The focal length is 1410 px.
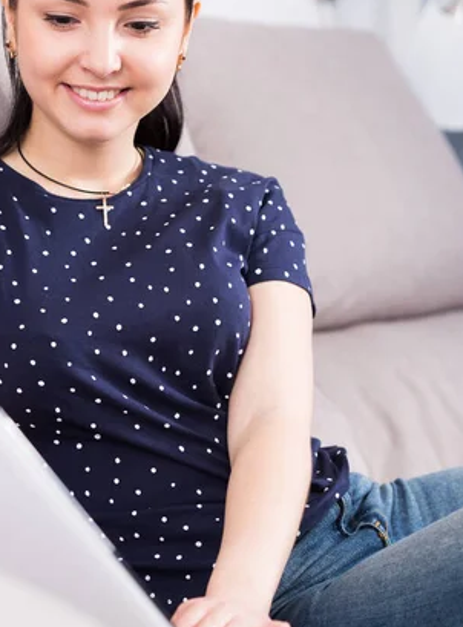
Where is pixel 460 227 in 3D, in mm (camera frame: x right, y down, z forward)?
(353, -132, 2167)

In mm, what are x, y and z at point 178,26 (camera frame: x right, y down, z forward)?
(-52, -281, 1373)

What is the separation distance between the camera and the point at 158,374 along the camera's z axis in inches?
50.5

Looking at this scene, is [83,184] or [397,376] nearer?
[83,184]

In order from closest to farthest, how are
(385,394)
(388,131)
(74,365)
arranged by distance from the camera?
(74,365), (385,394), (388,131)

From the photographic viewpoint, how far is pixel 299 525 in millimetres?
1281

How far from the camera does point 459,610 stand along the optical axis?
1.11 metres

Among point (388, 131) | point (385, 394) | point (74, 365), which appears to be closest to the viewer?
point (74, 365)

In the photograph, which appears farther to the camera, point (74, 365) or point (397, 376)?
point (397, 376)

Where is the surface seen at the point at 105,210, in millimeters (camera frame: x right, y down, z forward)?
(-122, -99, 1355)

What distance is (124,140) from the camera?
1.41 m

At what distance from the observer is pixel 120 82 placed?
1.33 m

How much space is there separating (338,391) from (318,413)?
87 millimetres

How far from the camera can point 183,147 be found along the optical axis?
171cm

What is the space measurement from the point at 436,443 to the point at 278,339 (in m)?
0.52

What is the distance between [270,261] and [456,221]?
2.75ft

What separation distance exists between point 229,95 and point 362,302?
1.13 feet

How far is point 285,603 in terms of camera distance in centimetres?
125

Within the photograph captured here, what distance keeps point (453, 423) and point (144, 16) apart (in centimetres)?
75

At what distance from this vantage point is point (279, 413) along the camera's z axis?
1.29 m

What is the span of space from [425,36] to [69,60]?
1.36 metres

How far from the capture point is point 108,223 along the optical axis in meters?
1.35

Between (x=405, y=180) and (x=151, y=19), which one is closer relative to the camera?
(x=151, y=19)
